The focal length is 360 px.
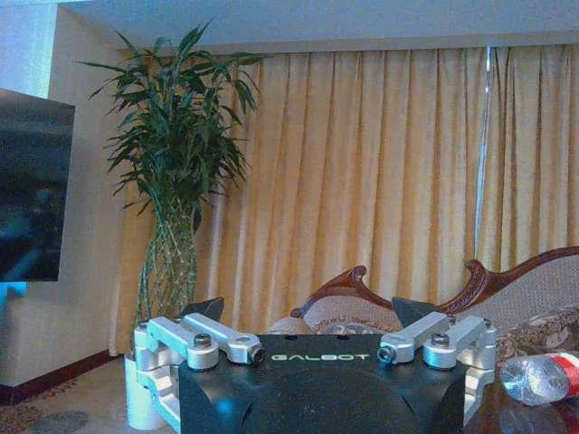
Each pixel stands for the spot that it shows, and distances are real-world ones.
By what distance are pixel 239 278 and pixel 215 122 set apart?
3.508 ft

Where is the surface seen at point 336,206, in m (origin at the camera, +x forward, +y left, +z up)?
(2.424, -0.312, 0.102)

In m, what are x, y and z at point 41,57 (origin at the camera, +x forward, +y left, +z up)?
(2.046, 1.447, 0.952)

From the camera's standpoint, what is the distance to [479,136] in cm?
227.4

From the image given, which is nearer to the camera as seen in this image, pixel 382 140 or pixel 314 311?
pixel 314 311

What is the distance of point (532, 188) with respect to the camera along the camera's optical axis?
87.38 inches

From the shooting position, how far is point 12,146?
5.724 ft

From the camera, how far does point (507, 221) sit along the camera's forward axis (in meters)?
2.217

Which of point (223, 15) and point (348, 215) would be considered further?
point (348, 215)

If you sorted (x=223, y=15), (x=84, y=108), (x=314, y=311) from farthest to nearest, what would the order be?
1. (x=84, y=108)
2. (x=223, y=15)
3. (x=314, y=311)

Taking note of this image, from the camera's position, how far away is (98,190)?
7.964 ft

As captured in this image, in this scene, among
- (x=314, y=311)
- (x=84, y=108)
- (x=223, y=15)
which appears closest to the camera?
(x=314, y=311)

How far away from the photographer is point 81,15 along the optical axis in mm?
2148

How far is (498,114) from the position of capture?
7.438ft

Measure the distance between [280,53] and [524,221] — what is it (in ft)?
6.550

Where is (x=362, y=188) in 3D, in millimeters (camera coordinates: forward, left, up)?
(2395, -478, 223)

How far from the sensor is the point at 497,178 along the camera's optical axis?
2235 mm

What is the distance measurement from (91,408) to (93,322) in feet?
2.236

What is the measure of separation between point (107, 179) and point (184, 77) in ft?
3.345

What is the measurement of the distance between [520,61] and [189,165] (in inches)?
86.23

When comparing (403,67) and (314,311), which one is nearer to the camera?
(314,311)

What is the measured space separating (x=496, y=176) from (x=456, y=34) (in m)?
0.892

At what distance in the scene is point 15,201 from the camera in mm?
1752
